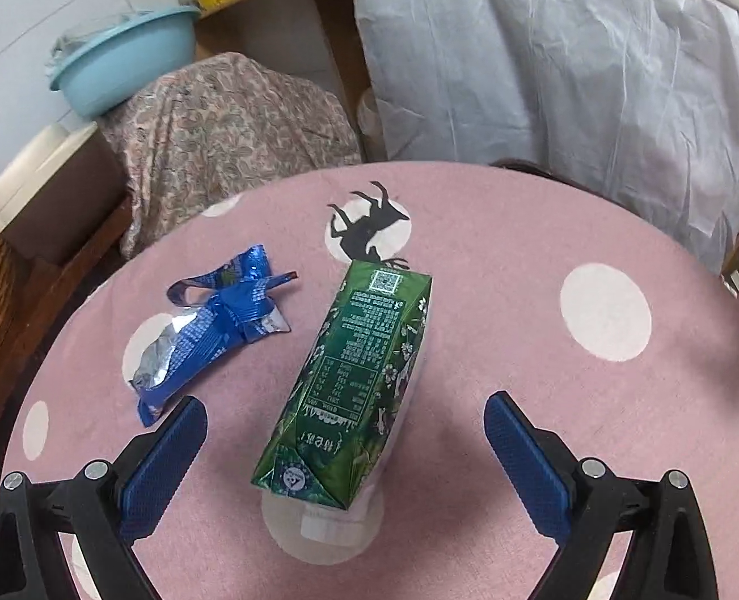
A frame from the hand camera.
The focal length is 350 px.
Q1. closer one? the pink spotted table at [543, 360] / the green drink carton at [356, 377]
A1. green drink carton

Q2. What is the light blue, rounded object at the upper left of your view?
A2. It's a light blue plastic basin.

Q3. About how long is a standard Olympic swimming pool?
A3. An Olympic swimming pool is 50 metres long.

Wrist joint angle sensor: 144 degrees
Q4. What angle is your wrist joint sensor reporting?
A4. 144 degrees.

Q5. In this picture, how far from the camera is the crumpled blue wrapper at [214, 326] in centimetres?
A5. 19.6

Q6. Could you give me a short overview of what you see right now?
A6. I'm looking down at a round table covered with a pink cloth with white spots, where a green drink carton lies near a crumpled blue wrapper. Behind the table there's a light blue basin, some patterned fabric and a pale grey sheet hanging down.

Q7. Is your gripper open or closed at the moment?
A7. My gripper is open.

